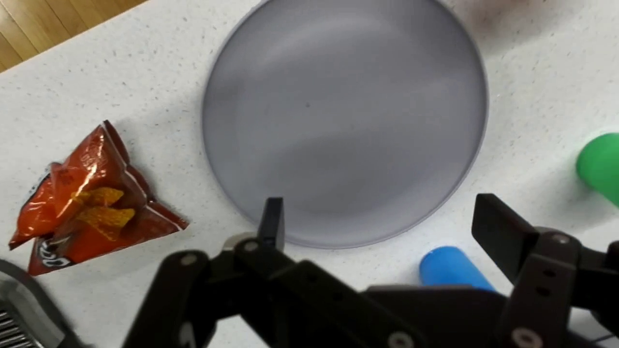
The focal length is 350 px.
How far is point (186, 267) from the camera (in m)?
0.10
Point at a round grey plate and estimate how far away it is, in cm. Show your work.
Pixel: (345, 111)
Edge pixels: (202, 123), (485, 123)
Span in the image = 485 - 202 = 283 px
Real span ≈ 26.3 cm
Distance from the camera = focal length * real span / span in the image = 350 * 26.3 / 283 = 32.5 cm
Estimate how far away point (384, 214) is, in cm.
38.2
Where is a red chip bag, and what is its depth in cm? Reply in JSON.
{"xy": [91, 214], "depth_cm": 30.4}
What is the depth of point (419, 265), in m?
0.43
